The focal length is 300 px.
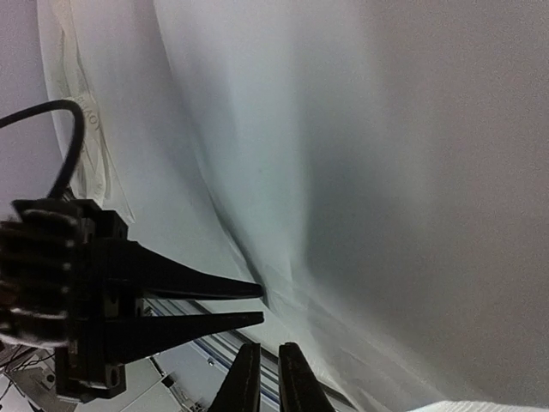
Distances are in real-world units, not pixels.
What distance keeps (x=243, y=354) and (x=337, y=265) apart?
8.5cm

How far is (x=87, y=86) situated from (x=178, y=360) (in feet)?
1.570

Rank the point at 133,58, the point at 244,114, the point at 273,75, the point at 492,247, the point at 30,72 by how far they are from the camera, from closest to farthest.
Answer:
1. the point at 492,247
2. the point at 273,75
3. the point at 244,114
4. the point at 133,58
5. the point at 30,72

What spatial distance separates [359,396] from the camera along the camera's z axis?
19.6 cm

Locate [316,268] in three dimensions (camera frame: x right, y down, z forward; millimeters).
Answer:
(28, 35, 165)

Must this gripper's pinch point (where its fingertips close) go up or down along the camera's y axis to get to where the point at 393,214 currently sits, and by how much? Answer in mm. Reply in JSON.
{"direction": "up", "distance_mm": 48}

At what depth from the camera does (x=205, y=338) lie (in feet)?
1.043

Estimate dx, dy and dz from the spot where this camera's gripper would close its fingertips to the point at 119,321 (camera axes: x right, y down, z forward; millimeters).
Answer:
(-69, 0, 20)

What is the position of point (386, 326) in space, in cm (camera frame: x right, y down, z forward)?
(6.6, 6.7, 14.8)

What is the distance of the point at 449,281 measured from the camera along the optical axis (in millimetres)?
114

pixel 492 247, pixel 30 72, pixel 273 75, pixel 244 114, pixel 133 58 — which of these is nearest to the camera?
pixel 492 247

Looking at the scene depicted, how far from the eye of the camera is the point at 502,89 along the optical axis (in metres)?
0.073

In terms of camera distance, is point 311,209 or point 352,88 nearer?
point 352,88

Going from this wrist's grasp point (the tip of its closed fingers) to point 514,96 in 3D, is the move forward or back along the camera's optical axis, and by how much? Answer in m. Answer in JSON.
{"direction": "back", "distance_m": 0.023}

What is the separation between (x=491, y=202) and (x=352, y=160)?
0.061 m

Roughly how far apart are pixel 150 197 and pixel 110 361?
7.50 inches

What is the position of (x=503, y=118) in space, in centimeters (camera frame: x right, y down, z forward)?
(8.1, -3.0, 7.7)

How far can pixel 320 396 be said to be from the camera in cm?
6.2

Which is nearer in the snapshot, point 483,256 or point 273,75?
point 483,256

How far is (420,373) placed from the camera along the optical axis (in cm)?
14.5

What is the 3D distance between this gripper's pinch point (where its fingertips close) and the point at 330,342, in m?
0.110

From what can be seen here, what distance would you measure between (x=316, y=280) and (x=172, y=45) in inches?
6.76

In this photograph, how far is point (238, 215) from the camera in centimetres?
19.1

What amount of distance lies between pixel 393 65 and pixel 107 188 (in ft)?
1.158

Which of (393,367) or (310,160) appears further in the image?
(393,367)

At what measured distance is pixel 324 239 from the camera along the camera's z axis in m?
0.152

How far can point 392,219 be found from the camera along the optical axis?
0.122 metres
